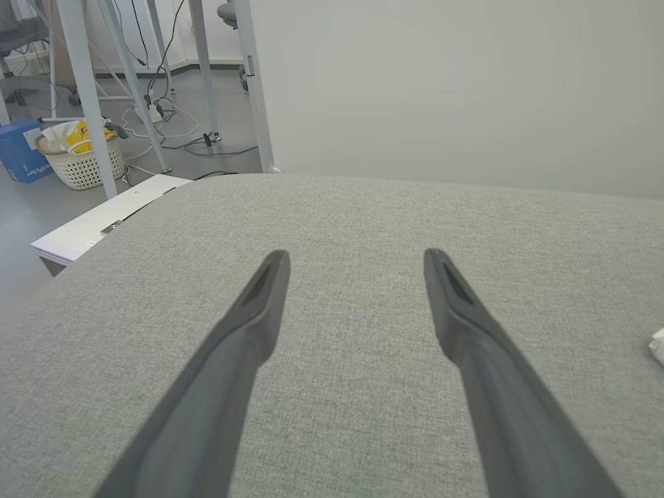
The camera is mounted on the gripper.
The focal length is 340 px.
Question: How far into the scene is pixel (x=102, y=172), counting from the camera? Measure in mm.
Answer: Somewhere near 981 millimetres.

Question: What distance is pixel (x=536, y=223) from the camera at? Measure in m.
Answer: I'd estimate 0.30 metres.

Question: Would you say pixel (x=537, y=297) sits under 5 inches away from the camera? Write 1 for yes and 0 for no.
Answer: 0

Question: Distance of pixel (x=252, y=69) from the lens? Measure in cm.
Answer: Roughly 60 centimetres.

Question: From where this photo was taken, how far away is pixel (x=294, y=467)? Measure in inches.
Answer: About 6 inches from the camera.

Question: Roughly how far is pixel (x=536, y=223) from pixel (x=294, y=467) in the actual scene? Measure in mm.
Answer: My estimate is 280 millimetres.

